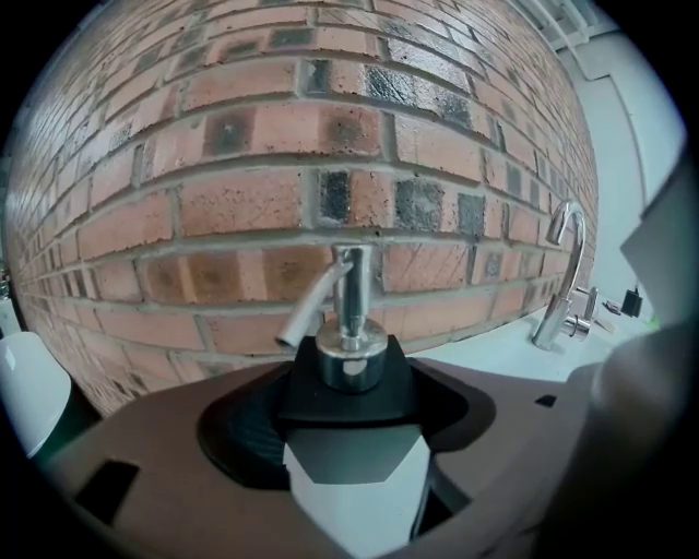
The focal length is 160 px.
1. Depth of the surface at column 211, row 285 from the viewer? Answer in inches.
5.0in
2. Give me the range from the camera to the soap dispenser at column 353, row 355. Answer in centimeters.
7.9cm
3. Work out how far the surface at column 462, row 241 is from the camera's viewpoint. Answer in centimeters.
16.4cm
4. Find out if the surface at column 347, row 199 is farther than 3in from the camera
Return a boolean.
true
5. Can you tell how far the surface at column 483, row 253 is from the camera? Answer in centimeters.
17.5cm
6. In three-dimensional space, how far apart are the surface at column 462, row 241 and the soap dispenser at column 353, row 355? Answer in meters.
0.171m
